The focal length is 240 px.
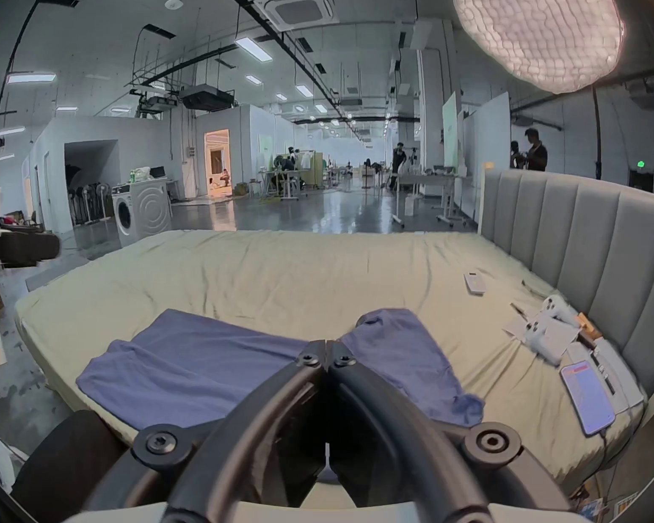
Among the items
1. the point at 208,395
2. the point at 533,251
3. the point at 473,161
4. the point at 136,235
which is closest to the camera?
the point at 208,395

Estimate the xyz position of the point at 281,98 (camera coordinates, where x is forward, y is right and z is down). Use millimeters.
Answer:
(6560, -1501, -5310)

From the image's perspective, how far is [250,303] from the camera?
0.605 meters

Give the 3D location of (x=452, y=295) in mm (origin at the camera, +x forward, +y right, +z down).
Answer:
(598, 341, 98)

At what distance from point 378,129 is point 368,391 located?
7836 millimetres

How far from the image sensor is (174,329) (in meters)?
0.474

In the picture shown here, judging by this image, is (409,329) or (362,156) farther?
(362,156)

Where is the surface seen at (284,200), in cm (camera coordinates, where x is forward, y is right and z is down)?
(577.2, -105.6, -150.0)

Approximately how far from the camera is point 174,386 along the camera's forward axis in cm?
33.0

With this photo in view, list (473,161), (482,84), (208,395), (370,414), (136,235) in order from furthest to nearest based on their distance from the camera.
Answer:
(482,84) → (473,161) → (136,235) → (208,395) → (370,414)

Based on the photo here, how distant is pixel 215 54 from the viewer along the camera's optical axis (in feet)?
11.665

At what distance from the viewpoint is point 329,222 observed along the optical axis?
11.923ft

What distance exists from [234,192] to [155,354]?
23.891 feet

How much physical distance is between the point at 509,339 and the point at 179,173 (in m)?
8.468

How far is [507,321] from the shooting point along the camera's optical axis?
1.514 feet

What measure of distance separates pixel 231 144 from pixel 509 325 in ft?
26.175

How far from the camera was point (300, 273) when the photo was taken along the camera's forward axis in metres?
0.772

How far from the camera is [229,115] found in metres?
6.230

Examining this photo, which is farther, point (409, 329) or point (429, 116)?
point (429, 116)

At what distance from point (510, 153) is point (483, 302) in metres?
2.454

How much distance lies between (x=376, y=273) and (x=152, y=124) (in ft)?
28.098

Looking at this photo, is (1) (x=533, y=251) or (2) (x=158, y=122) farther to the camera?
(2) (x=158, y=122)

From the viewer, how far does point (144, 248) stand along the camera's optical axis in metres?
1.050
